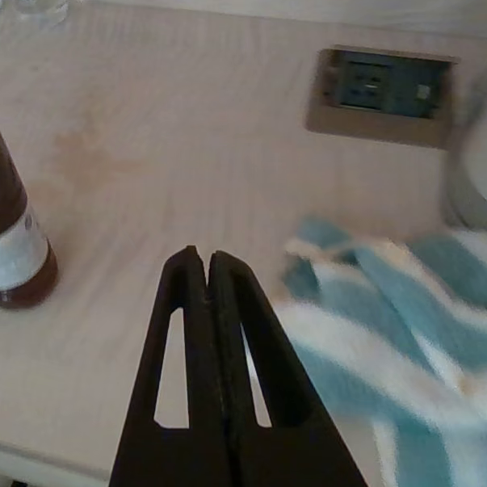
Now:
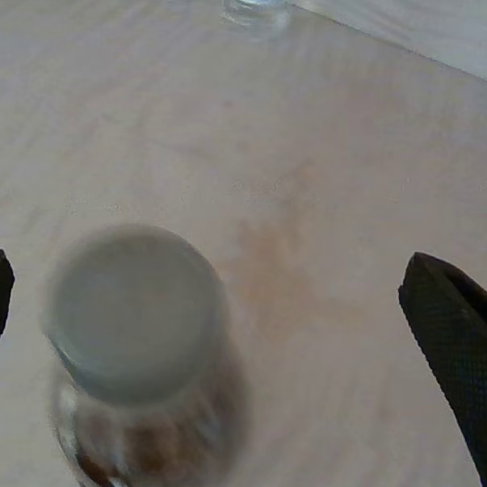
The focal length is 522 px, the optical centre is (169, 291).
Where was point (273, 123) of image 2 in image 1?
[68, 72]
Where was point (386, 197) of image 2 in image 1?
[152, 93]
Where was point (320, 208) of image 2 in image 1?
[108, 111]
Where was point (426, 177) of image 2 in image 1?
[177, 75]
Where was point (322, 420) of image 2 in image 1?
[129, 228]
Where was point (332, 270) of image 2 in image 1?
[122, 143]
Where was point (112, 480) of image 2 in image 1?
out of view
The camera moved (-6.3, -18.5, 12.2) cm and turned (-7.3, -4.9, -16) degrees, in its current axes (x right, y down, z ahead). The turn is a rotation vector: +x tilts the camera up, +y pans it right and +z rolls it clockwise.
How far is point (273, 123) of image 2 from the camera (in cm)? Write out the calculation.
Same point in image 1: (68, 72)
Lens distortion: small
Corrected for the turn = (68, 72) rotated by (7.3, 4.9, 16) degrees = (185, -23)
Disparity in y = -23 - 123 = -146 px
Pixels from centre = -23 - 291 = -314 px
Depth = (focal length × move down - pixels from centre × move ahead) / disparity = (522 × (-18.5) - (-314) × 12.2) / (-146) = (-9657 - (-3830.8)) / (-146) = -5826.2 / (-146) = 39.9 cm
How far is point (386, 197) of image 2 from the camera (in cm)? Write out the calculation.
Same point in image 1: (152, 93)
Lens distortion: small
Corrected for the turn = (152, 93) rotated by (7.3, 4.9, 16) degrees = (265, 22)
Disparity in y = 22 - 197 = -175 px
Pixels from centre = 22 - 291 = -269 px
Depth = (focal length × move down - pixels from centre × move ahead) / disparity = (522 × (-18.5) - (-269) × 12.2) / (-175) = (-9657 - (-3281.8)) / (-175) = -6375.2 / (-175) = 36.4 cm
